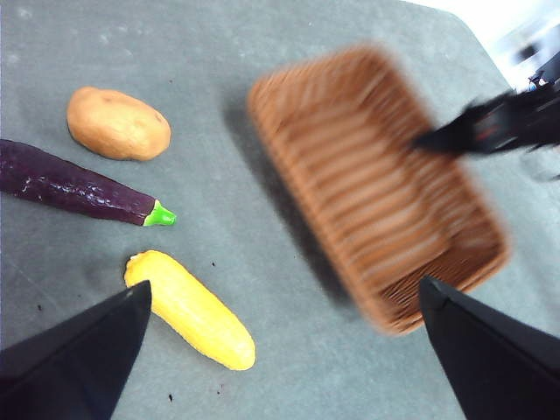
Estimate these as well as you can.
- Which of these is closer to the viewer: the point at (430, 283) or the corn at (187, 307)?
- The point at (430, 283)
- Tell me how far into the scene the point at (126, 123) sits, measured from the camera.
- 36.5 centimetres
- The point at (512, 243) is how far from the camera?
- 63.4 centimetres
- I'd like to know how much farther the point at (356, 207) is than the point at (13, 253) from where the camera is.
- 16.9 centimetres
- How far from the camera would you say the point at (540, 317) is?
- 57.5 centimetres
